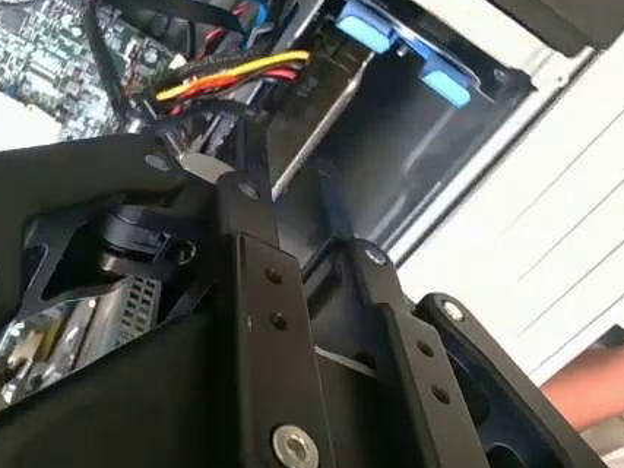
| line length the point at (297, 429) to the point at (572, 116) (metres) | 0.349 |
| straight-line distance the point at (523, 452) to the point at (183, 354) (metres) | 0.058 |
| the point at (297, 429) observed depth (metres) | 0.070 |
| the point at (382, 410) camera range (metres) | 0.090 |
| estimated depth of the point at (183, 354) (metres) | 0.080 |
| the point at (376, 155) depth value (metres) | 0.257 |
